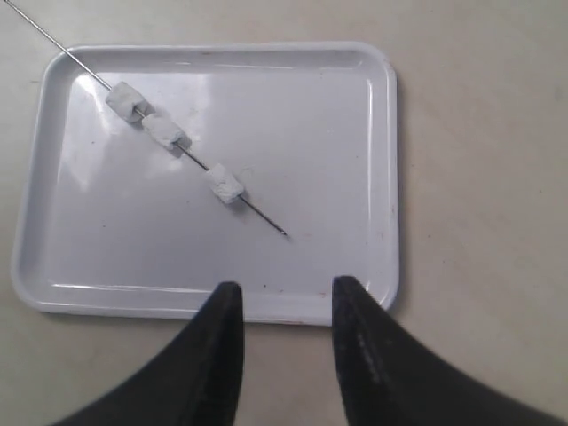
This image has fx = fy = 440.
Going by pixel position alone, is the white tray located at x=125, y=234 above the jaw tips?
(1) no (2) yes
2

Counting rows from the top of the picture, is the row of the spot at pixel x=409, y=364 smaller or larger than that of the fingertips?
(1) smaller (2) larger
2

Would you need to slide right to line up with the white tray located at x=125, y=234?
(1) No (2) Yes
1

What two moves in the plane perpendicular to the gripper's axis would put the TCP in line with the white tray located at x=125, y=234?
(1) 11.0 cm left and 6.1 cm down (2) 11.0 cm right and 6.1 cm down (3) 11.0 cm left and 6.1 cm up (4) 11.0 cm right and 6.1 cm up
1

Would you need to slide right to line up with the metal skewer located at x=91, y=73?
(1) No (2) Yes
1

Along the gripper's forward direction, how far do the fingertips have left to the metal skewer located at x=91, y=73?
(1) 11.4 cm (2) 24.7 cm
2

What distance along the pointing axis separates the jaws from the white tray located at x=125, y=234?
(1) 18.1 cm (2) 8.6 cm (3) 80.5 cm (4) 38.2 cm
1

